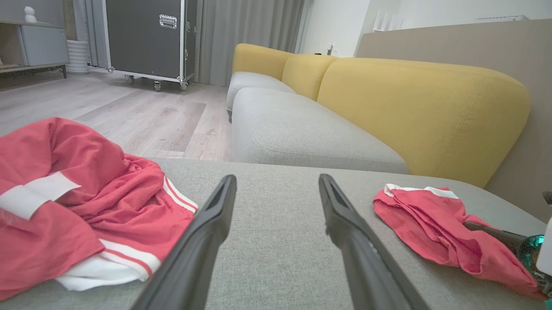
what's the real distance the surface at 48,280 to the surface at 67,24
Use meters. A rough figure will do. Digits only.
3.3
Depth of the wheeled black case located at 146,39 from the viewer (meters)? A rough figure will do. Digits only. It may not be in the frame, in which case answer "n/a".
2.0
